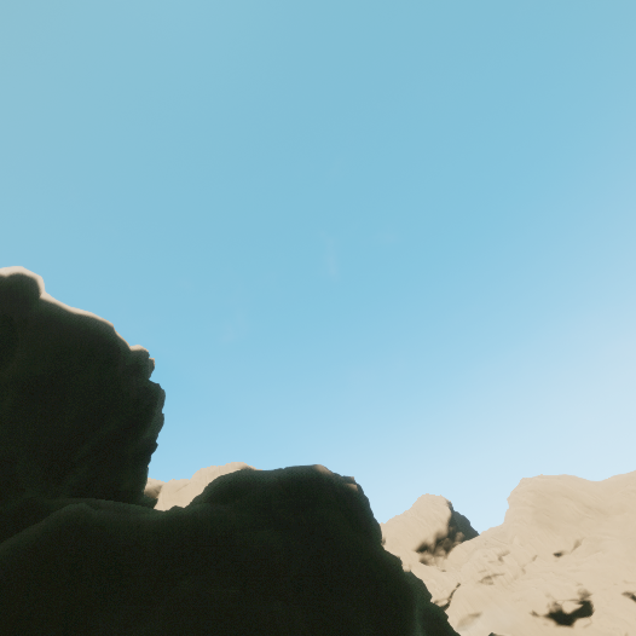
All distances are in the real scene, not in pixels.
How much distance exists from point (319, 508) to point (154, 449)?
18474 millimetres

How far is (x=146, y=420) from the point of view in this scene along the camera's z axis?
111 feet

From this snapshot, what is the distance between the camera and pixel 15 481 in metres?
21.8

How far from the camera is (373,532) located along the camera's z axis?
70.6ft

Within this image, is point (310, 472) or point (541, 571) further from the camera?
point (541, 571)

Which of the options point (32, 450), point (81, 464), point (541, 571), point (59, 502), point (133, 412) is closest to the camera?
point (59, 502)

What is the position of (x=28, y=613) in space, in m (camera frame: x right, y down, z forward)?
(-11.34, 11.48, 15.37)

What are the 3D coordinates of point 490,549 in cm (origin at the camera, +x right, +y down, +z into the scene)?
(2723, 3666, 6475)

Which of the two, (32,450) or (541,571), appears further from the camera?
(541,571)

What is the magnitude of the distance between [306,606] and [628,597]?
53342 millimetres

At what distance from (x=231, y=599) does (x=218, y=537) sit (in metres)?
4.06

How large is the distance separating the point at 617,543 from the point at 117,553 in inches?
2395

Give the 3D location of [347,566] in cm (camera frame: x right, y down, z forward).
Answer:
(124, 1086, 1768)

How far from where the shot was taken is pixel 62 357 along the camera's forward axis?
3007cm

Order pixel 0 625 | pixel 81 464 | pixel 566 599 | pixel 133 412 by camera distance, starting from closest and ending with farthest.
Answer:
pixel 0 625
pixel 81 464
pixel 133 412
pixel 566 599

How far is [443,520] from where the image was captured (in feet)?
264

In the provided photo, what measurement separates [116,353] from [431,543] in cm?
6988

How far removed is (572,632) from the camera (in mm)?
50131

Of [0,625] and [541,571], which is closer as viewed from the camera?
[0,625]

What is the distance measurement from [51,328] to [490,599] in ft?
216

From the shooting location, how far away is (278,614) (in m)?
14.8

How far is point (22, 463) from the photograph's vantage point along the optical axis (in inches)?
904

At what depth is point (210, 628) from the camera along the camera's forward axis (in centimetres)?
1418
